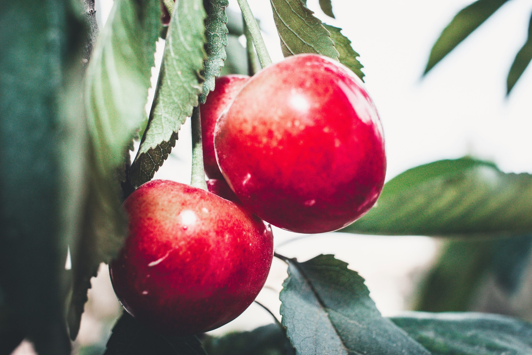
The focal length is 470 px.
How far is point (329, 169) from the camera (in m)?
0.059
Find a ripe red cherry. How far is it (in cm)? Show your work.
Location: (304, 145)
Endpoints: (273, 65), (334, 230)
Size in the image = sqrt((334 - 273)^2 + (230 - 65)^2) = 176 px
Real size ≈ 2.2 cm
Depth = focal length * real size / size in the image = 470 * 2.2 / 176 = 5.9 cm
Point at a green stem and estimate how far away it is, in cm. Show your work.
Location: (197, 152)
Endpoints: (195, 107), (200, 188)
Size in the image = sqrt((200 - 195)^2 + (188 - 107)^2) = 81 px
Real size ≈ 1.2 cm
Depth = focal length * real size / size in the image = 470 * 1.2 / 81 = 7.0 cm
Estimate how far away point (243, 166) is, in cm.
6.1
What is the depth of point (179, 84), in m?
0.056
